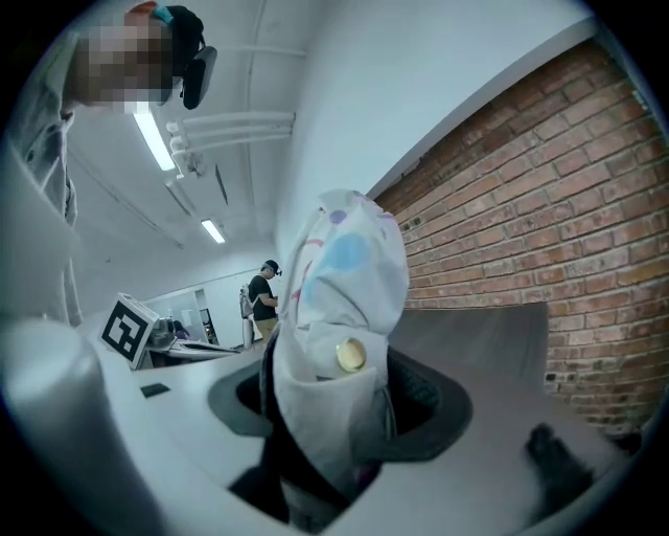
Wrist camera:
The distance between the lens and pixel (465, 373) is 27 cm.
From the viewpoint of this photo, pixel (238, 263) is 421 cm away.
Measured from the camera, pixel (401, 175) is 69 cm away.
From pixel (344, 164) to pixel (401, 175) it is 36 cm.
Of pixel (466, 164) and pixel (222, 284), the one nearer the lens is pixel (466, 164).
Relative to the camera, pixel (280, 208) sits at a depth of 269 cm.
